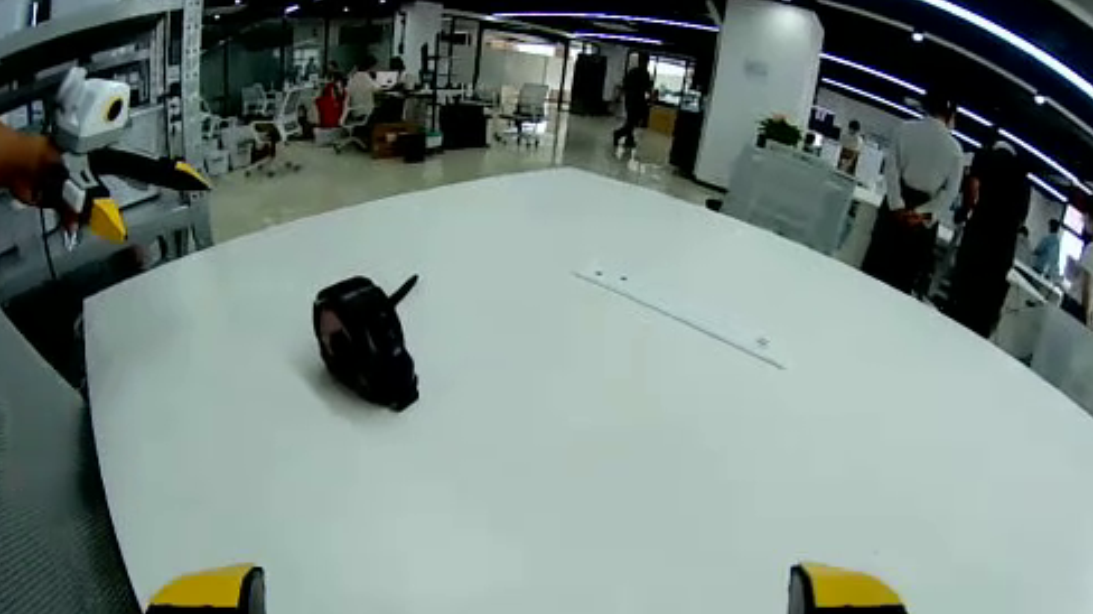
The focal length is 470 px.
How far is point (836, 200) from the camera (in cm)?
159.4
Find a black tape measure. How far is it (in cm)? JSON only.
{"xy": [355, 317], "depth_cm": 33.5}
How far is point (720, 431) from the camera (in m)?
0.376
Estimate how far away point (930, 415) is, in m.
0.421
